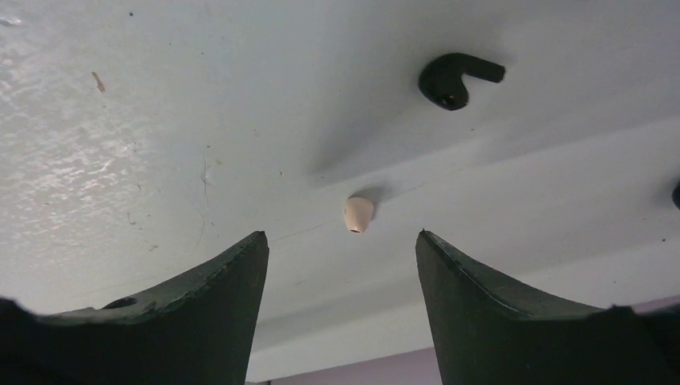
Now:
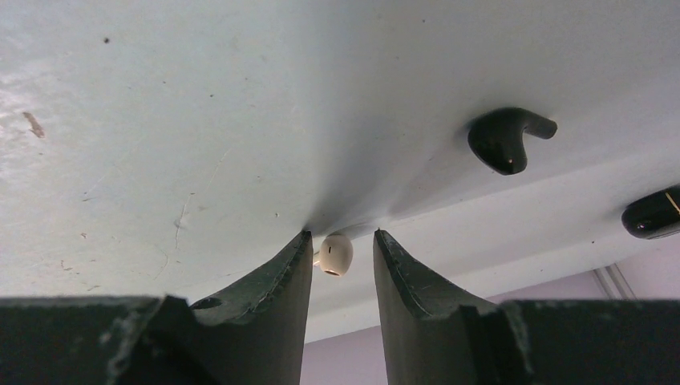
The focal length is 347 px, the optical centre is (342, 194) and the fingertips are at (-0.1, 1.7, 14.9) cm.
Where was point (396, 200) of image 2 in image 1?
[390, 160]
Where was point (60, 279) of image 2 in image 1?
[130, 235]
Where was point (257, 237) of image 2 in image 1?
[271, 198]
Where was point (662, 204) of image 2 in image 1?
out of view
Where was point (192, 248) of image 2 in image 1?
[221, 208]
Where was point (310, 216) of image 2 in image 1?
[312, 175]
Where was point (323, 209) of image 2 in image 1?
[321, 168]
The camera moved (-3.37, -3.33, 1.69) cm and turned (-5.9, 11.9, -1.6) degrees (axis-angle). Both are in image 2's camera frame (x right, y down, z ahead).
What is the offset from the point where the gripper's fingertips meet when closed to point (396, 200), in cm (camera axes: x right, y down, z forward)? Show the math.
Match in image 1: (390, 160)
Lens distortion: small
Corrected for the turn = (390, 160) rotated by (5.9, -11.9, 1.6) degrees = (319, 124)
Disparity in x = 319 - 396 = -77 px
Pixels from centre = 319 - 342 = -23 px
Depth = (focal length · move right - pixels from centre · move ahead) / disparity = (347 · (-3.37) - (-23) · 1.69) / (-77) = (-1169.39 - (-38.87)) / (-77) = -1130.52 / (-77) = 14.7 cm
Right of the camera = (x - centre x) · depth / focal length = (396 - 342) · 14.7 / 347 = 2.3 cm
Down from the camera = (y - centre y) · depth / focal length = (200 - 194) · 14.7 / 347 = 0.3 cm
Offset = (right, down, depth) - fingertips = (2.3, 0.3, 14.7) - (-0.1, 1.7, 14.9) = (2.4, -1.4, -0.2) cm
Between the fingers? maybe
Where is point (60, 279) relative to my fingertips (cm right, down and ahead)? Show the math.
Match in image 1: (130, 235)
Lens distortion: small
Corrected for the turn = (130, 235) rotated by (5.9, -11.9, 1.6) degrees = (16, 195)
Disparity in y = 195 - 279 = -84 px
Pixels from centre = 195 - 194 = 1 px
Depth = (focal length · move down - pixels from centre · move ahead) / disparity = (347 · (-3.33) - 1 · 1.69) / (-84) = (-1155.51 - 1.69) / (-84) = -1157.2 / (-84) = 13.8 cm
Right of the camera ≈ -11.4 cm
Down from the camera ≈ 3.5 cm
Offset = (right, down, depth) - fingertips = (-11.4, 3.5, 13.8) - (-0.1, 1.7, 14.9) = (-11.3, 1.8, -1.1) cm
Between the fingers? no
